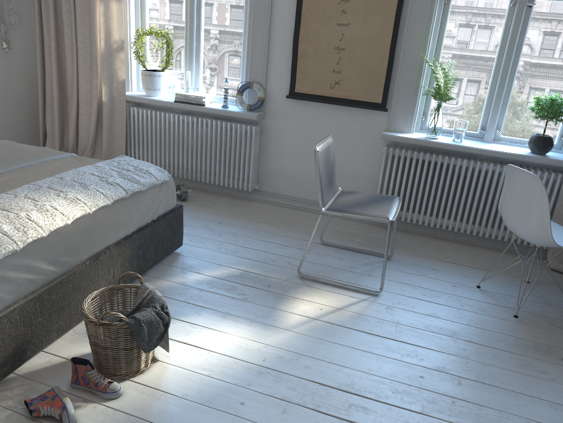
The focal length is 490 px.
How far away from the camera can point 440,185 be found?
354 cm

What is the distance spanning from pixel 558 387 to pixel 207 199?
2.82 m

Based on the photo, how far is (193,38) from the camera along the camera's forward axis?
13.1ft

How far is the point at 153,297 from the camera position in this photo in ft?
6.74

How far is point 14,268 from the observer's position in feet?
6.06

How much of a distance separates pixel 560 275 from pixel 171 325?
2.62 metres

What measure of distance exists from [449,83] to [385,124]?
0.55m

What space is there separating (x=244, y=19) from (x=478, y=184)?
2180mm

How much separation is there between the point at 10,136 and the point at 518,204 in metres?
4.15

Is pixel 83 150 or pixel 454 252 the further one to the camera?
pixel 83 150

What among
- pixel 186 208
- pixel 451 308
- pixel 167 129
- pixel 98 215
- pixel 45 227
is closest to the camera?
pixel 45 227

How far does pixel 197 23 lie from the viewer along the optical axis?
3.98 meters

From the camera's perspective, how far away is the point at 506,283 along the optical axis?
3.14 m

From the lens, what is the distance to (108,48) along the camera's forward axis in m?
3.93

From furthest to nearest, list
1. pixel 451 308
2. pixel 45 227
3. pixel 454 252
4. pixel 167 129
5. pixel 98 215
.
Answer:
pixel 167 129 → pixel 454 252 → pixel 451 308 → pixel 98 215 → pixel 45 227

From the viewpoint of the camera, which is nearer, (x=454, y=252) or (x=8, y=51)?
(x=454, y=252)

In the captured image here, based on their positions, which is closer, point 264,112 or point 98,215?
point 98,215

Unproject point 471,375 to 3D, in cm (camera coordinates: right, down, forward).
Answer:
(87, 71, 224)

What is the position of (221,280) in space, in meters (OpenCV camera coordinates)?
(-0.35, 0.35, 2.85)

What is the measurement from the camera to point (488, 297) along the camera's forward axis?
9.67 ft

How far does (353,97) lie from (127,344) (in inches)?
97.8

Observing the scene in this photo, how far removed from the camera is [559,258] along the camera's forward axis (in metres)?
3.37

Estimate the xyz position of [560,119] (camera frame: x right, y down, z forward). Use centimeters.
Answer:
(181, -65, 316)
